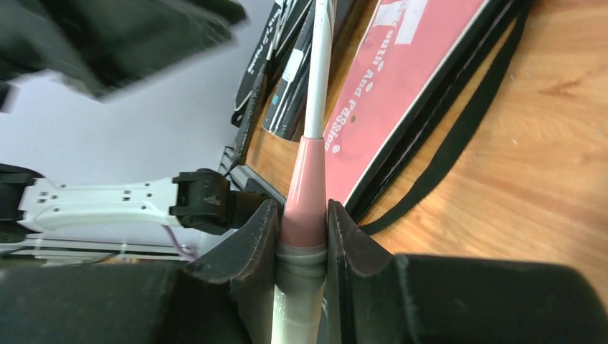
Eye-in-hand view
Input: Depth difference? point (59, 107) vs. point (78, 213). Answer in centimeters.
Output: 19.3
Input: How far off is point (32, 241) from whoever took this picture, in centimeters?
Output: 63.5
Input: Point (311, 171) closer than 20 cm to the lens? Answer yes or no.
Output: Yes
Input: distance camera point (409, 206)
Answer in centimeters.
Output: 29.5
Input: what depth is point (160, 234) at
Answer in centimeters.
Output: 77.5
